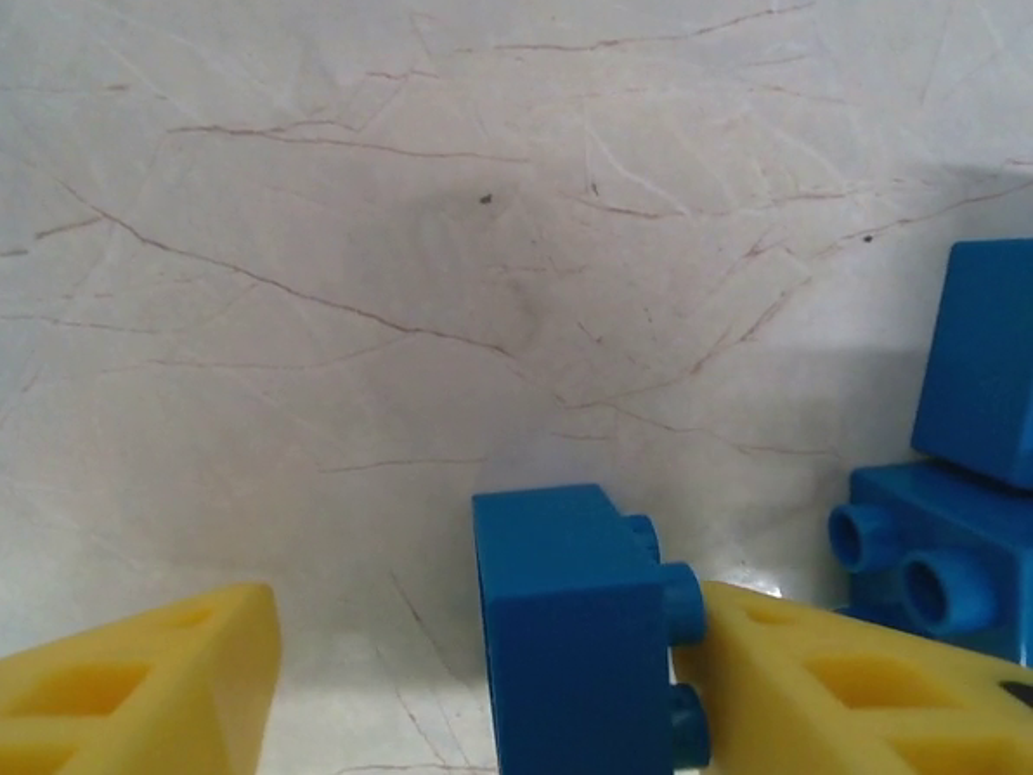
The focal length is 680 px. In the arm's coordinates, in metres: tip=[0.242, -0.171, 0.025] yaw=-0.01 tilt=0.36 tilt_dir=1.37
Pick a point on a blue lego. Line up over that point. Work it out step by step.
Blue lego: pixel (574, 628)
Spot straight below the gripper: (474, 618)
Error right in the picture ≈ 0.008 m
Error up in the picture ≈ 0.011 m
Picture right, in the arm's axes = (cos(yaw), sin(yaw)) = (cos(-0.01), sin(-0.01)) = (1.000, -0.010)
Picture up, in the arm's axes = (-sin(yaw), cos(yaw)) = (0.010, 1.000)
Move = error right · picture right + error up · picture up = 0.008 · (1.000, -0.010) + 0.011 · (0.010, 1.000) = (0.008, 0.011) m
Goal = tip + move = (0.242, -0.171) + (0.008, 0.011) = (0.250, -0.160) m
Distance to move = √(0.008² + 0.011²) = 0.014 m
Lined up already (within 0.02 m)? 0.014 < 0.02, so yes
